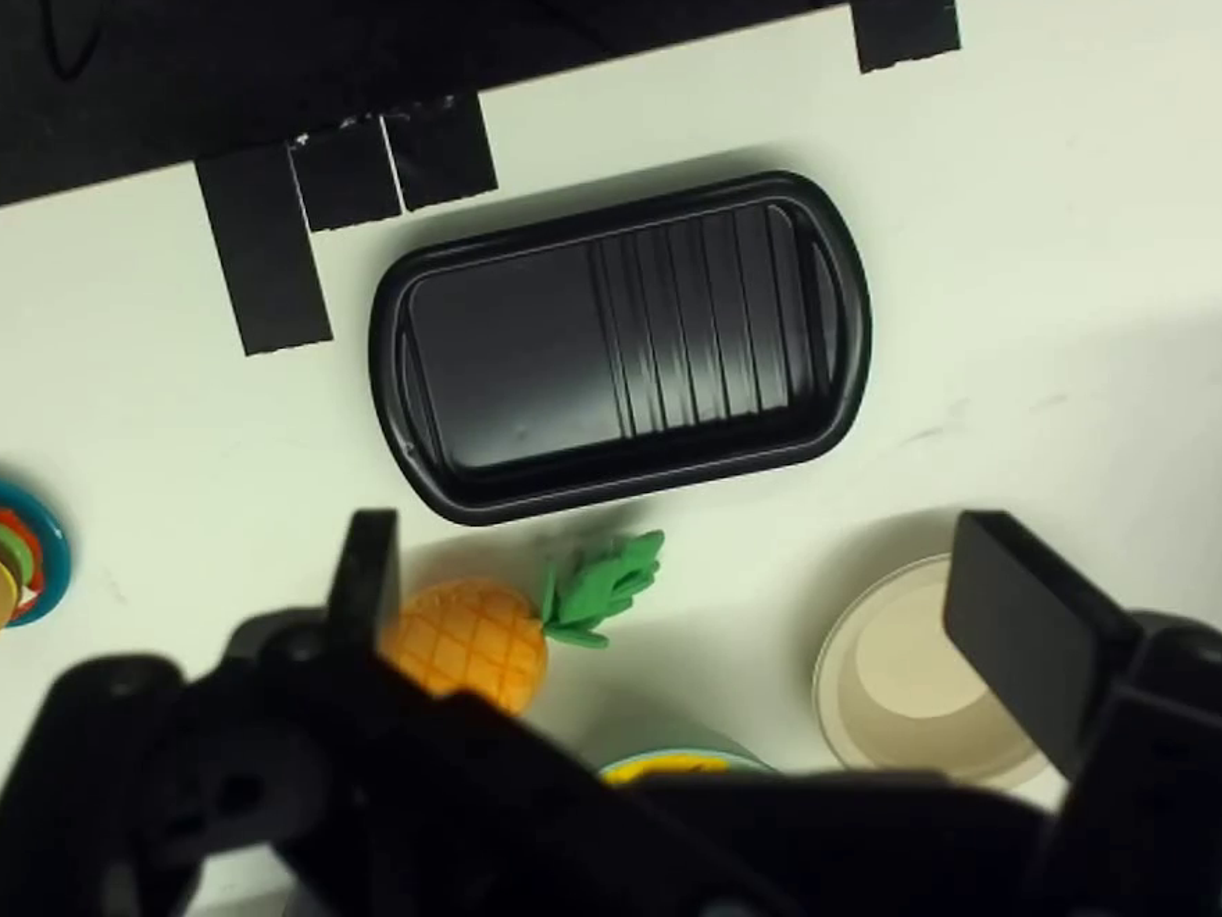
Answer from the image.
The black tray seen at (514, 348), length end to end? Answer in inches. Leave out the unit.
10.4
Width across the black tray seen at (514, 348), please. Answer in inches. Leave out the unit.
6.1
Can you estimate how far the black tray seen at (514, 348) is from the toy pineapple seen at (471, 642)? Answer in inches. Leave out the unit.
6.2
How far away from the viewer does the toy pineapple seen at (471, 642) sit? Answer in inches. Leave out the unit.
21.0
